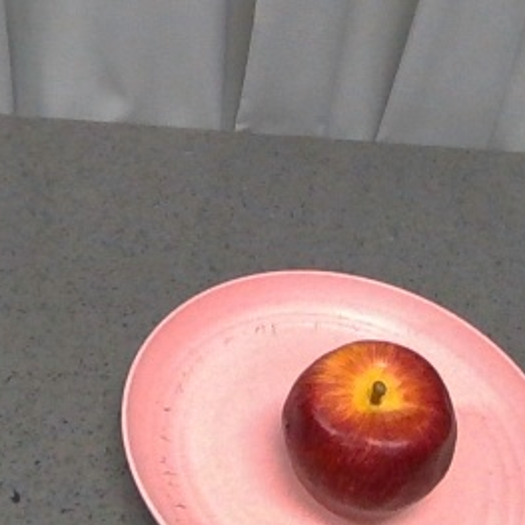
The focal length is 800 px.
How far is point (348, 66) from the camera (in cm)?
68.2
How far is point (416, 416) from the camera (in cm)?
35.7
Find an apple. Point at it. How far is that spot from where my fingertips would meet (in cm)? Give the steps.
Where the fingertips would meet: at (249, 331), depth ≈ 10.2 cm
Apple: at (372, 426), depth ≈ 35.3 cm
Forward = object depth - fingertip depth = 35.3 - 10.2 = 25.1 cm
Right of the fingertips ≈ 8.0 cm
Down from the fingertips ≈ 8.8 cm
Distance = √(forward² + right² + down²) = √(25.1² + 8.0² + 8.8²) = 27.8 cm
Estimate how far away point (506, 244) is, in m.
0.596
